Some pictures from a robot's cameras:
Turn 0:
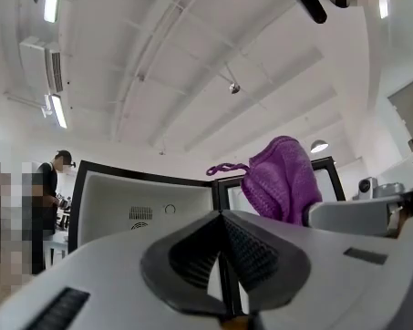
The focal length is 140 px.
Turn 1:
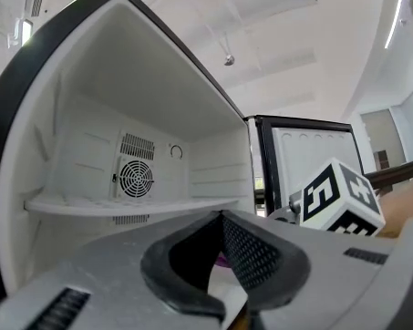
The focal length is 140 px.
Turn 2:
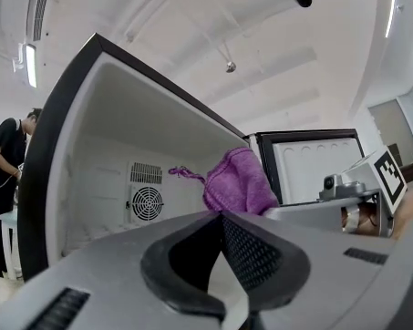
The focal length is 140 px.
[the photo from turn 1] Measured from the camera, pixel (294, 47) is 1.8m away.
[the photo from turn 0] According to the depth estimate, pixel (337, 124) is 3.1m from the camera.
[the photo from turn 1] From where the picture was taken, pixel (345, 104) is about 2.6m away.
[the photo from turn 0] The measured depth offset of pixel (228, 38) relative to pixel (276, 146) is 1.5m.
